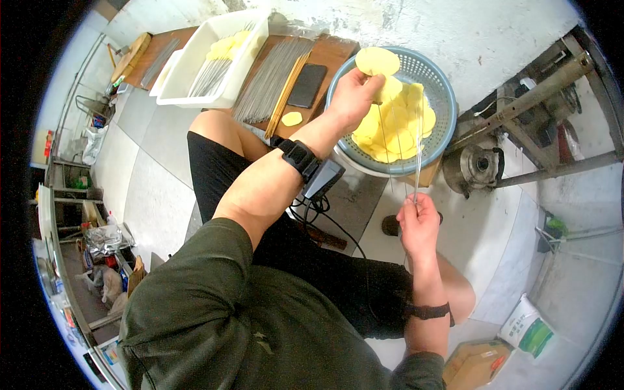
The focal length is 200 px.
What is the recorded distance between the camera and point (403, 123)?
502 millimetres

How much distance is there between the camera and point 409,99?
482 mm

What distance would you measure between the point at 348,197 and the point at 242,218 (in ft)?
1.901

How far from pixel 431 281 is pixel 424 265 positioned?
3.8cm

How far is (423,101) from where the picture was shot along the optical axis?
476 millimetres

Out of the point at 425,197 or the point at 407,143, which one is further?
the point at 407,143

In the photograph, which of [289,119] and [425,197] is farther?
[289,119]

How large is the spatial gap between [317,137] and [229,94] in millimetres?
392

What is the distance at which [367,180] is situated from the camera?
0.803m

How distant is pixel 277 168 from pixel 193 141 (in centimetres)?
24.7

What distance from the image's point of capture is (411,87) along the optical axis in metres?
0.473

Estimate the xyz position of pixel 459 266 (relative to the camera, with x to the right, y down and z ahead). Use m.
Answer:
(0.601, 0.339, 0.777)

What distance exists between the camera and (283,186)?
0.284 metres

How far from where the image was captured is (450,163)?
700mm

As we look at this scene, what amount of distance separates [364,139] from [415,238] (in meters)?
0.330

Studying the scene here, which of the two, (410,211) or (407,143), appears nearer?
(410,211)

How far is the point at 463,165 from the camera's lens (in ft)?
2.126

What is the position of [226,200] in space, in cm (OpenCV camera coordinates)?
(-15.4, 0.5, 25.6)

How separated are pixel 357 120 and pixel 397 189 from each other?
54.2 centimetres

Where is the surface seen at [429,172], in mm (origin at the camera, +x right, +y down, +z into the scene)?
(303, -77, 583)

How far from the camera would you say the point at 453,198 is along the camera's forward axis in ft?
2.560
